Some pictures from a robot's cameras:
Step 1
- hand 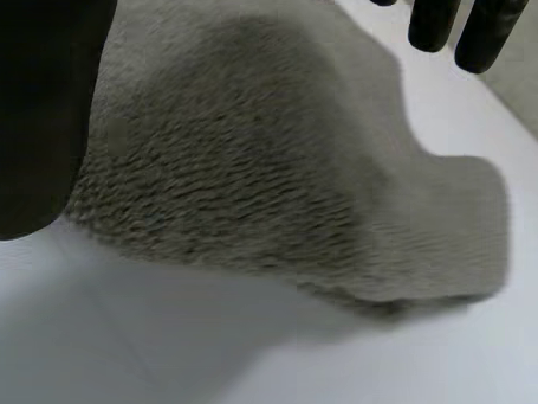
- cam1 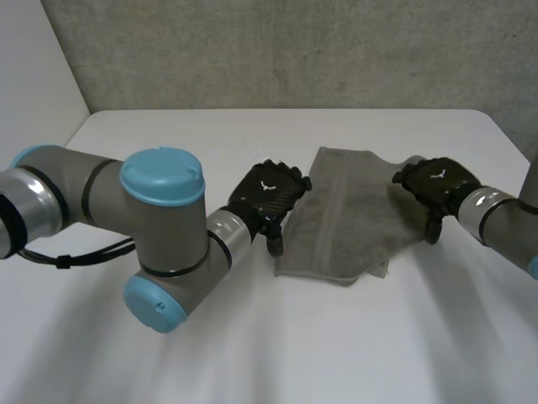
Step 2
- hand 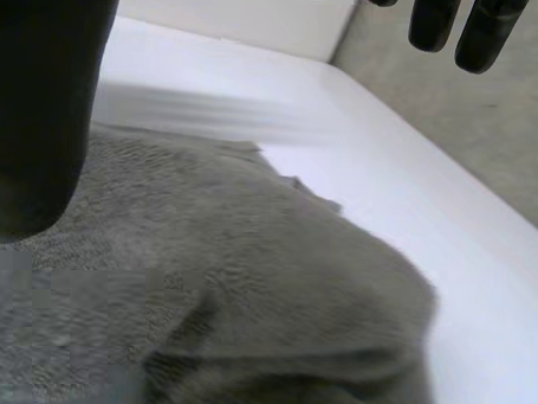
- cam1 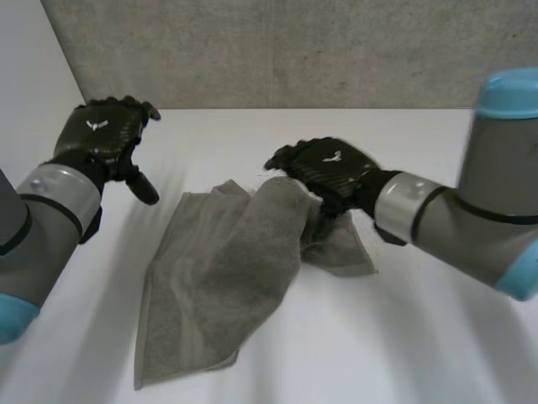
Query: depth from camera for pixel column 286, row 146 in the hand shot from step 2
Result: 54.1 cm
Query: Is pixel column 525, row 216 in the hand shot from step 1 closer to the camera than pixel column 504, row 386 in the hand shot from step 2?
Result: nope
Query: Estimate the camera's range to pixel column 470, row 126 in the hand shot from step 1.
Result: 47.9 cm
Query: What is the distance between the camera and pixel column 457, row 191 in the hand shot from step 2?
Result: 62.4 cm
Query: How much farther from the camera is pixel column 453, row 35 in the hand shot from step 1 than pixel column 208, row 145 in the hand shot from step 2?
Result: 8.7 cm
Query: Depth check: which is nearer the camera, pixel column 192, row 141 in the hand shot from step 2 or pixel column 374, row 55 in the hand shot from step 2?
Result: pixel column 192, row 141 in the hand shot from step 2
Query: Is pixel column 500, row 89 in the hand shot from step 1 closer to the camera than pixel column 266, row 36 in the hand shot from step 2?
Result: yep
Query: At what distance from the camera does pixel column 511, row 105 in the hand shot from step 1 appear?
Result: 55.2 cm
